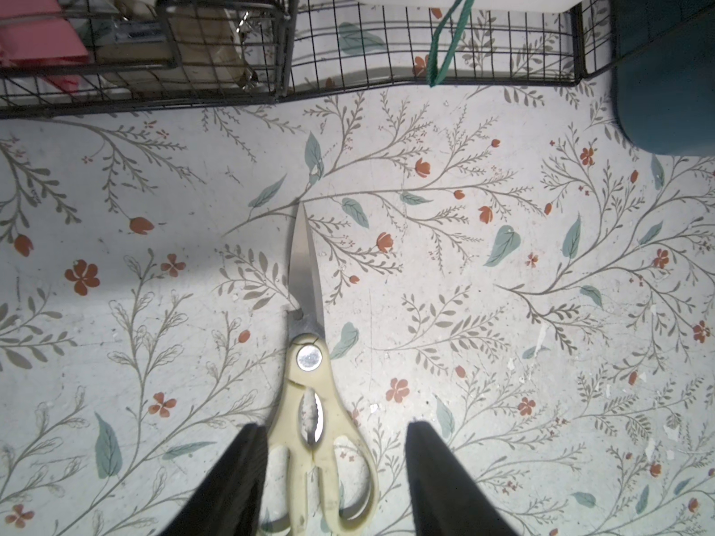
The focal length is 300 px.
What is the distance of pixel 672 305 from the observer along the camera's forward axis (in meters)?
0.274

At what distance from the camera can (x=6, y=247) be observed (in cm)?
14.0

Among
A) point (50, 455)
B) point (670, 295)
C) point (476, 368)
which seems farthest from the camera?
point (670, 295)

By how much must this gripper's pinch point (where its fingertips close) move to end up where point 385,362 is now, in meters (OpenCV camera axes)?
(0.026, 0.008, 0.108)

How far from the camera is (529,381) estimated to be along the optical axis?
0.773ft

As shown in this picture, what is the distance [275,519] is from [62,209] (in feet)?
0.684

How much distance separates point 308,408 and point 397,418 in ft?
0.205

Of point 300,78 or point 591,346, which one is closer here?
point 300,78

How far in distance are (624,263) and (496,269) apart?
4.60 inches

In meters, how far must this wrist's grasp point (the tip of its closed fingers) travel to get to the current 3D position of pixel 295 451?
0.100

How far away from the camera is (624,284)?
0.258 meters

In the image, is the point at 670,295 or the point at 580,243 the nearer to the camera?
the point at 580,243

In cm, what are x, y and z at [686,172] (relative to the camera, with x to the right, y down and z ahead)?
(27.0, -7.4, 27.2)

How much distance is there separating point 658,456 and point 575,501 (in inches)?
3.47

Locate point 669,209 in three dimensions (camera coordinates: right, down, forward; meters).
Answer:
(0.253, -0.045, 0.268)

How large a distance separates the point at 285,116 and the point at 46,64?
0.358 feet

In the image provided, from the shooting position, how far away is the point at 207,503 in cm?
6.1

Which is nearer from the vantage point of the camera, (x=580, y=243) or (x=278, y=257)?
(x=278, y=257)

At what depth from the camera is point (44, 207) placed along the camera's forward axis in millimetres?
144

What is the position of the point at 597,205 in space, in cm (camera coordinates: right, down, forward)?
(18.3, -4.5, 24.8)

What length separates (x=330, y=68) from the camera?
18.2cm

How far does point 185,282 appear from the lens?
0.166 m

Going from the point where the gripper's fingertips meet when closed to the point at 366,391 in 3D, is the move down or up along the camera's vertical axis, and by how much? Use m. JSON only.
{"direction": "down", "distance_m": 0.026}

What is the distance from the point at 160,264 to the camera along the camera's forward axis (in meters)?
0.161

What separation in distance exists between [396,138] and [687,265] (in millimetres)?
272

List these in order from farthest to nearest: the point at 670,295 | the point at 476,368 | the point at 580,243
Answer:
the point at 670,295 → the point at 580,243 → the point at 476,368

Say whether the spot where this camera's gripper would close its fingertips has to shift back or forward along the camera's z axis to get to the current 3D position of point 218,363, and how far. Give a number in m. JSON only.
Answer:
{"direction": "forward", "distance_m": 0.077}
